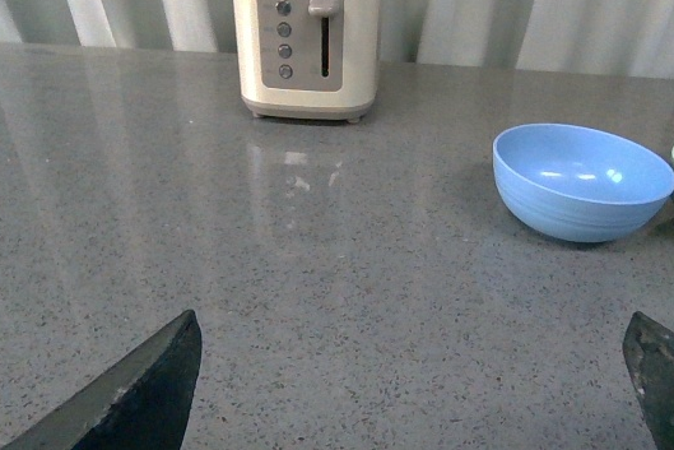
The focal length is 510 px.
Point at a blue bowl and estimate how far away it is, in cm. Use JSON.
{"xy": [582, 184], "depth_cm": 43.6}
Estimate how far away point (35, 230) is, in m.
0.380
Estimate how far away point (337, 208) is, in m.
0.421
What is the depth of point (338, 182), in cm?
45.9
